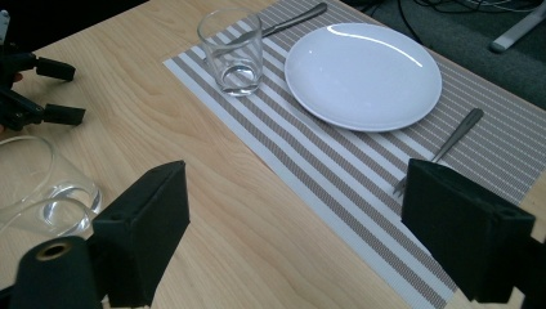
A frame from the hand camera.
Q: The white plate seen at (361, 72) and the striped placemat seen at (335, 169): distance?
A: ~15.5 centimetres
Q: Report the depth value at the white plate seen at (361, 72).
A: Maybe 38.2 centimetres.
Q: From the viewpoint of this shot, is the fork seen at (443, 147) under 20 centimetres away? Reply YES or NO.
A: NO.
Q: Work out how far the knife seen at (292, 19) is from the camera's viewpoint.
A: It's 44.9 centimetres away.
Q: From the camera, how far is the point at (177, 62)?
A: 41.2 centimetres, roughly.
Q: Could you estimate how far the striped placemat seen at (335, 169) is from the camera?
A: Looks like 31.2 centimetres.
